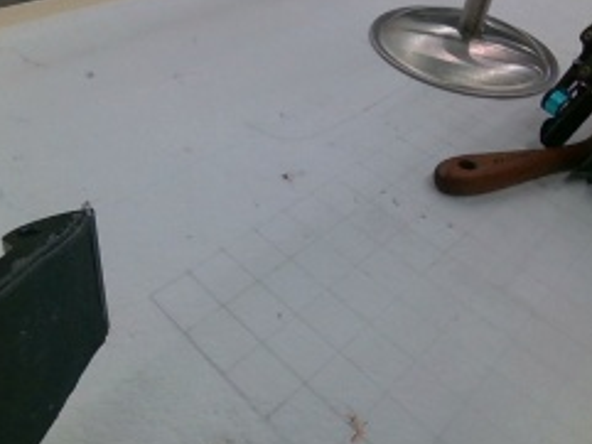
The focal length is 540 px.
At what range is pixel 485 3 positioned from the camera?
39.3 cm

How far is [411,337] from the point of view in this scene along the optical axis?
22.0 cm

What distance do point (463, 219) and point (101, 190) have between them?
0.603 ft

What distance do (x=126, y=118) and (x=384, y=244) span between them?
0.167 m

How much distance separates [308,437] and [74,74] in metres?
0.271

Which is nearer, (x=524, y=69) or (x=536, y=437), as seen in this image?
(x=536, y=437)

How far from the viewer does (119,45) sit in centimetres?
37.4

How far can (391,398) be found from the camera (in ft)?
0.655

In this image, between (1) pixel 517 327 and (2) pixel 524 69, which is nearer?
(1) pixel 517 327

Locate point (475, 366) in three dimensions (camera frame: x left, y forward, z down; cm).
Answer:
(-7.1, 21.3, 5.8)

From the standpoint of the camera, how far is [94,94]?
326 mm

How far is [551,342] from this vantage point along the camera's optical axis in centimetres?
22.5

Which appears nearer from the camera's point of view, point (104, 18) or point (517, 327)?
point (517, 327)

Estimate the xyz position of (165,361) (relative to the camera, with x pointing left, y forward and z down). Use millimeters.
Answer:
(49, 202, 52)

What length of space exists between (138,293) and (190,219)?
0.156 feet

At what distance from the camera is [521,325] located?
22.9 cm

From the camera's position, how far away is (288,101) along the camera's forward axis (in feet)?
1.118

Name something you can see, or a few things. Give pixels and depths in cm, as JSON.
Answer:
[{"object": "spoon", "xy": [502, 168], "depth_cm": 29.0}]
